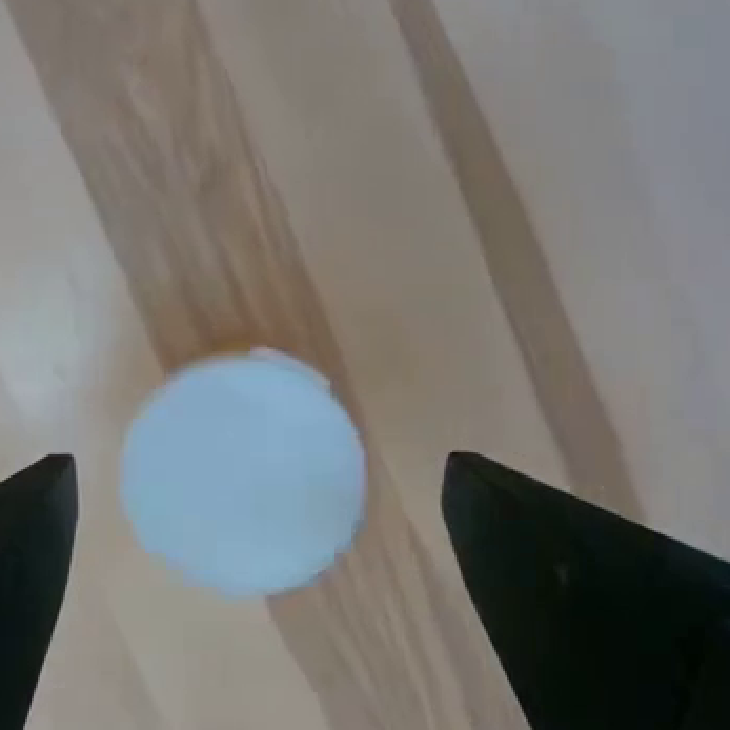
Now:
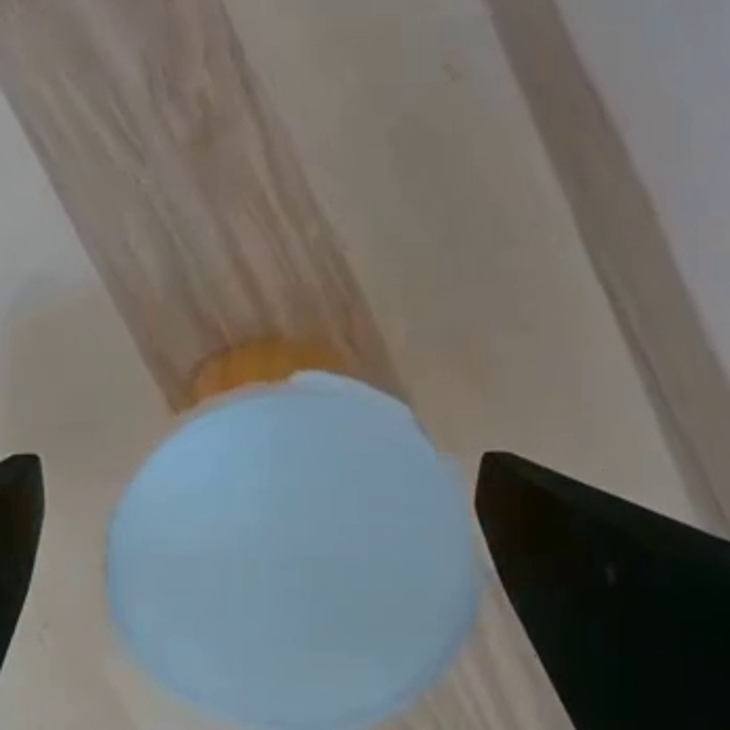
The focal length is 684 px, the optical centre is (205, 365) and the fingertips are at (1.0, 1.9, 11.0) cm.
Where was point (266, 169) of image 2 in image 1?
[255, 205]
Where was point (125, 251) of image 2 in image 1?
[144, 261]
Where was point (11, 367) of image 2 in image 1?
[52, 346]
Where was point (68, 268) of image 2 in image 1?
[100, 272]
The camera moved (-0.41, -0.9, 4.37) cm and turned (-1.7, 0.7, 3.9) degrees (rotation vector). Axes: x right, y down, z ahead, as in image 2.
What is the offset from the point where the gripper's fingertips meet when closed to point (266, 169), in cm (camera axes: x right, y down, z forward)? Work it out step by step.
Same point in image 1: (255, 205)
Lens distortion: small
Without the rotation = (255, 205) rotated by (1.7, -0.7, -3.9) degrees = (235, 181)
Shift in x = 235 - 266 = -31 px
Pixels from centre = 235 - 205 = 30 px
Depth = (focal length * move right - pixels from centre * move ahead) / shift = (684 * (-0.41) - 30 * 4.37) / (-31) = (-280.44 - 131.1) / (-31) = -411.54 / (-31) = 13.3 cm
Right of the camera = (x - centre x) * depth / focal length = (266 - 205) * 13.3 / 684 = 1.2 cm
Down from the camera = (y - centre y) * depth / focal length = (169 - 365) * 13.3 / 684 = -3.8 cm
Offset = (right, down, depth) - fingertips = (1.2, -3.8, 13.3) - (1.0, 1.9, 11.0) = (0.2, -5.7, 2.3) cm
Is that point where the fingertips would close? no
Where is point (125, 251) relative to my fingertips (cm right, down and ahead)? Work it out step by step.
Same point in image 1: (144, 261)
Lens distortion: small
Without the rotation = (144, 261) rotated by (1.7, -0.7, -3.9) degrees = (128, 245)
Shift in y = 245 - 251 = -6 px, too small to triangulate
Depth by eye ≈ 14.0 cm
Right of the camera = (x - centre x) * depth / focal length = (125 - 205) * 14.0 / 684 = -1.6 cm
Down from the camera = (y - centre y) * depth / focal length = (251 - 365) * 14.0 / 684 = -2.3 cm
Offset = (right, down, depth) - fingertips = (-1.6, -2.3, 14.0) - (1.0, 1.9, 11.0) = (-2.6, -4.2, 3.0) cm
Is that point where the fingertips would close? no
